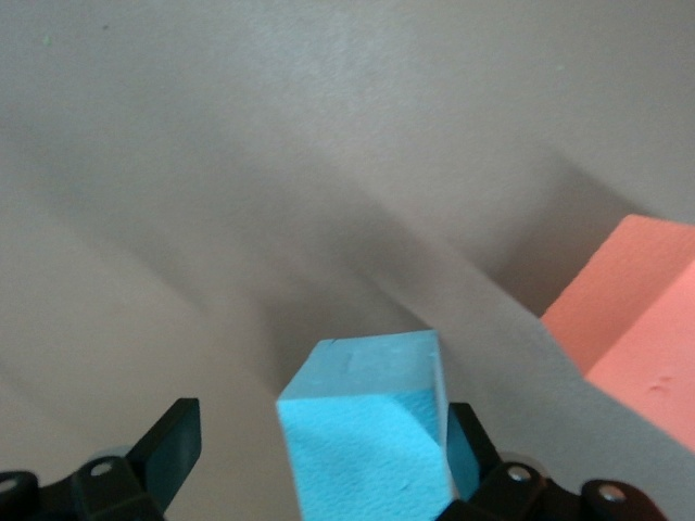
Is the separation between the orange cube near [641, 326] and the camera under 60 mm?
no
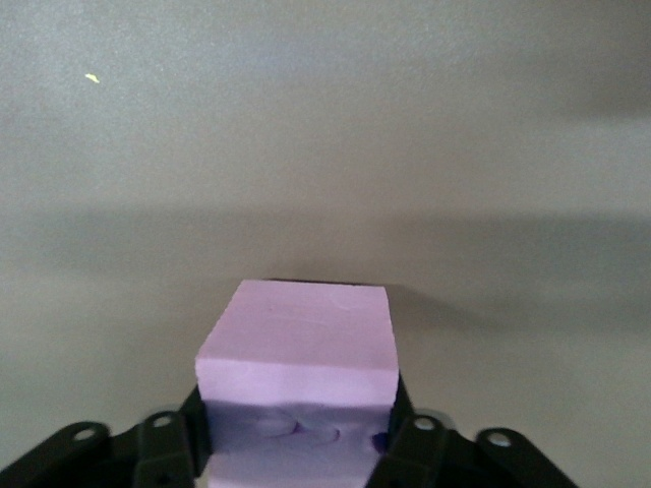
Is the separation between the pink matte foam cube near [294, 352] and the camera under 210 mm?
yes
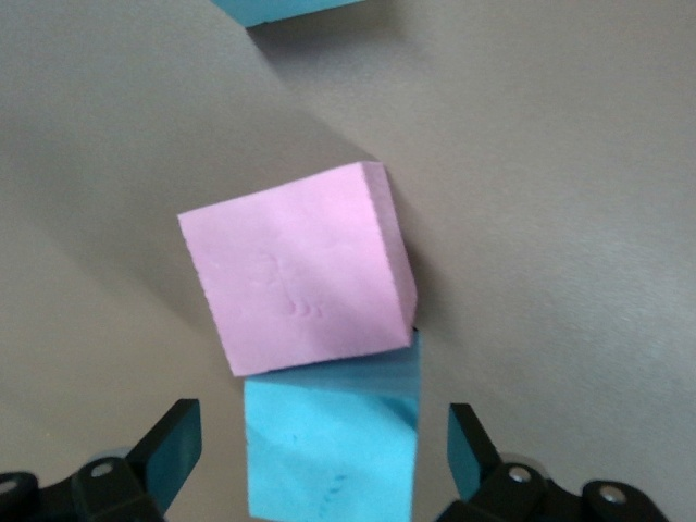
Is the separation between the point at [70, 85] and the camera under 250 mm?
yes
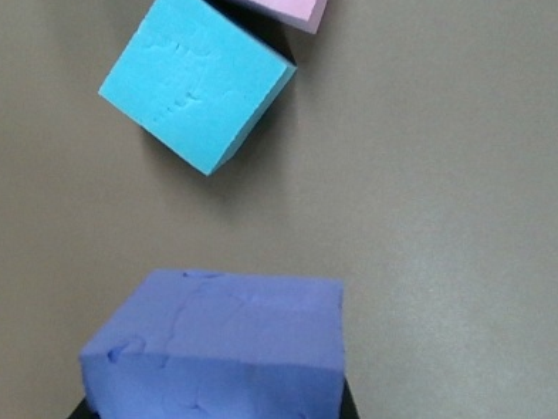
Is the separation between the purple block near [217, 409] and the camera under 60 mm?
no
